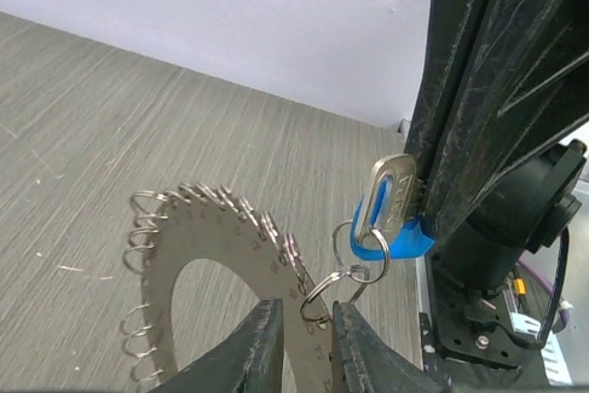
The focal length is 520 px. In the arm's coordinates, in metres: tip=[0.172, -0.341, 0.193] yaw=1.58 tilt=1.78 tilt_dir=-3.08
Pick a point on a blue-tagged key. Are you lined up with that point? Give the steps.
Blue-tagged key: pixel (391, 198)
Where the gripper would land, going straight down: (305, 310)
Gap right in the image ≈ 0.013 m
Gap up in the image ≈ 0.003 m
Image right, in the arm's axes = (cos(yaw), sin(yaw)) = (cos(1.58), sin(1.58)) = (-0.009, 1.000)
Image up, in the arm's axes = (-sin(yaw), cos(yaw)) = (-1.000, -0.009)
Move = gap right · image right + gap up · image up = 0.013 · (-0.009, 1.000) + 0.003 · (-1.000, -0.009) = (-0.003, 0.013) m
New position = tip + move = (0.172, -0.341) + (-0.003, 0.013) = (0.169, -0.328) m
Distance to move = √((-0.003)² + 0.013²) = 0.013 m
Lined up (within 0.02 m)? 0.013 < 0.02, so yes
